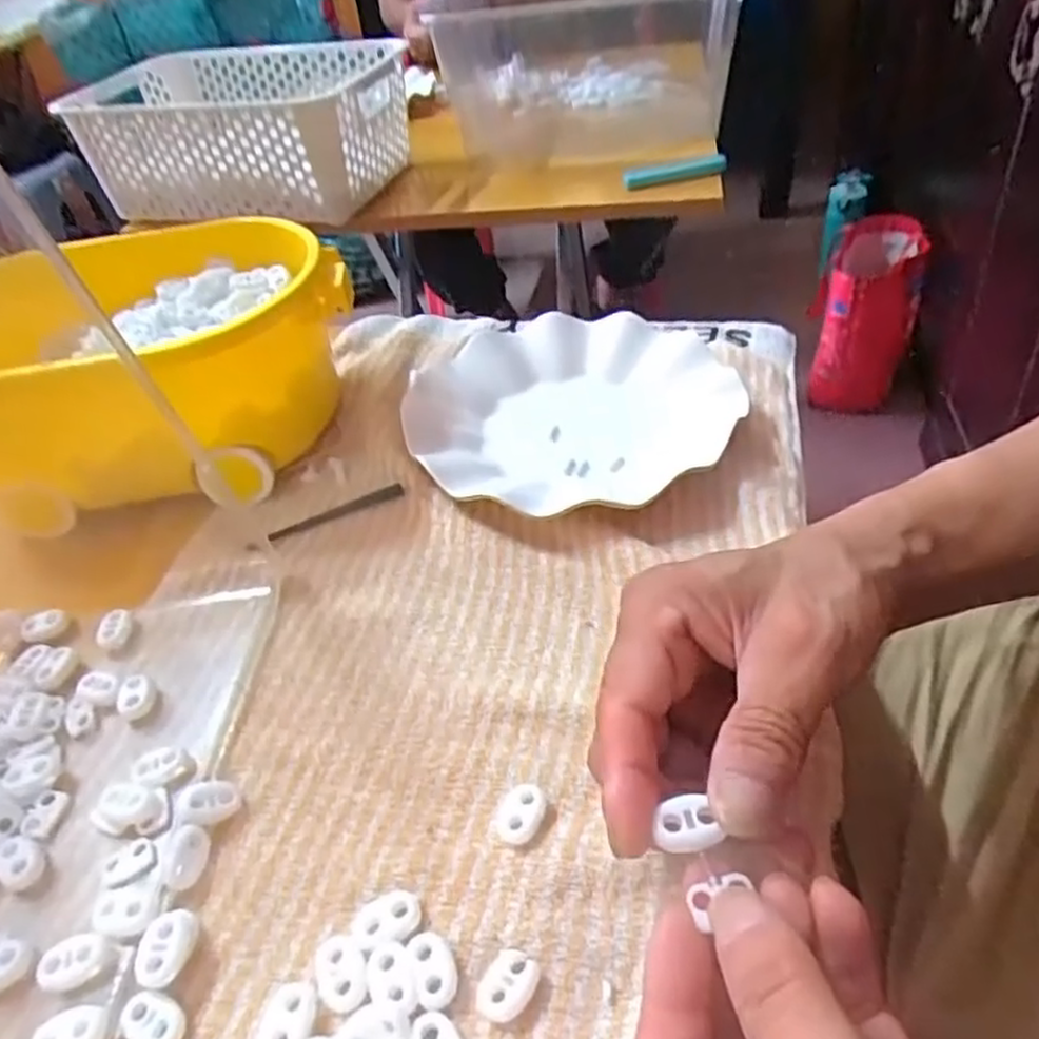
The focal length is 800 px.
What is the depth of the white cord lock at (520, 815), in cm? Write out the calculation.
Edges: (520, 784), (520, 846)
Actual size ≈ 2.3 cm
Size in the image = 846 - 784 = 62 px
Distance = focal length * actual size / size in the image = 800 * 2.3 / 62 = 29.7 cm
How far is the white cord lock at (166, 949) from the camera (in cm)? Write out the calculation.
Edges: (188, 910), (142, 987)
Actual size ≈ 3.0 cm
Size in the image = sqrt((188 - 142)^2 + (987 - 910)^2) = 90 px
Distance = focal length * actual size / size in the image = 800 * 3.0 / 90 = 26.7 cm
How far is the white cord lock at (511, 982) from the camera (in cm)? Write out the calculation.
Edges: (528, 955), (486, 1019)
Actual size ≈ 2.4 cm
Size in the image = sqrt((528 - 486)^2 + (1019 - 955)^2) = 77 px
Distance = focal length * actual size / size in the image = 800 * 2.4 / 77 = 24.9 cm
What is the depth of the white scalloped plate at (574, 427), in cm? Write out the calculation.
Edges: (402, 432), (748, 394)
Actual size ≈ 20.7 cm
Size in the image = sqrt((748 - 402)^2 + (432 - 394)^2) = 348 px
Distance = focal length * actual size / size in the image = 800 * 20.7 / 348 = 47.6 cm
